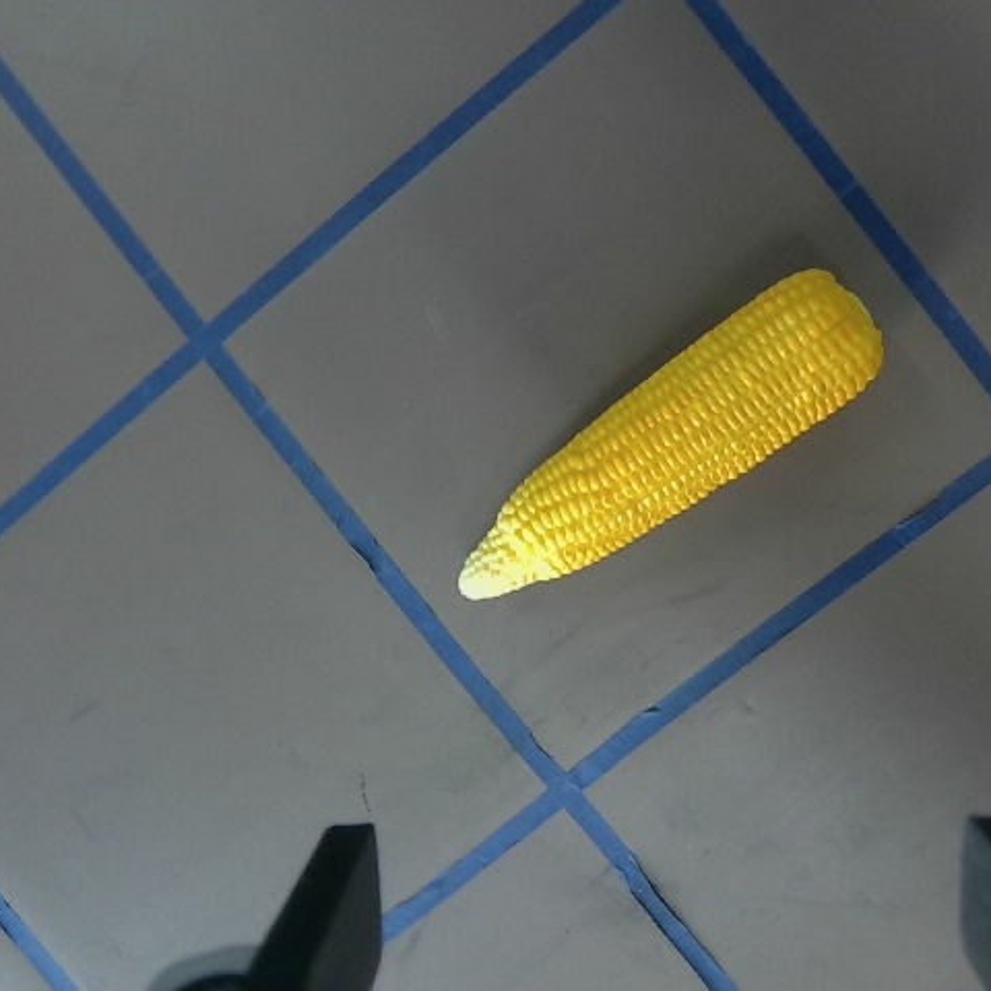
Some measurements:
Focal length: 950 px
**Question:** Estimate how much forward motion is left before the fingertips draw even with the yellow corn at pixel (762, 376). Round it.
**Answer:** ~7 in

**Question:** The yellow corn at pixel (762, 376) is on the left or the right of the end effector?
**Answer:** Right

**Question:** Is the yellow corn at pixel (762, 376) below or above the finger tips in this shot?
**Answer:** Above

